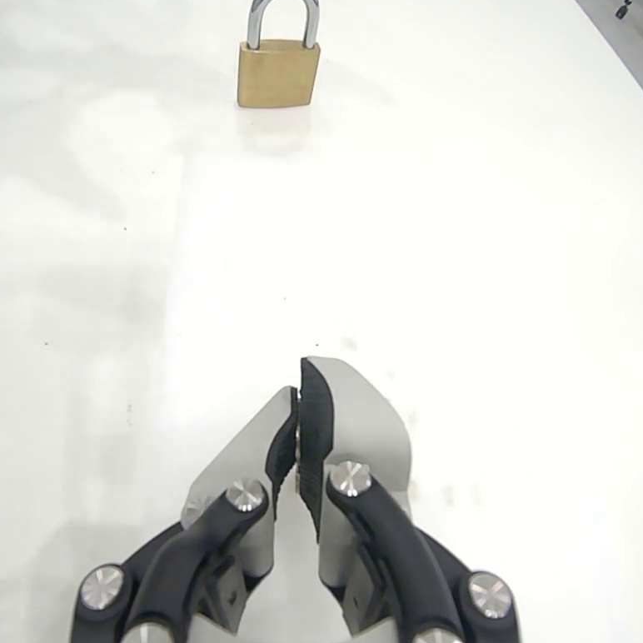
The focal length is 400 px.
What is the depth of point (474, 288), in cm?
21.2
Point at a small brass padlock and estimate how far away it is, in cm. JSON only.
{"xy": [279, 65], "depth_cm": 21.7}
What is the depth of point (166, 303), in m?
0.18
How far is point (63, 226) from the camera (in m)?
0.19
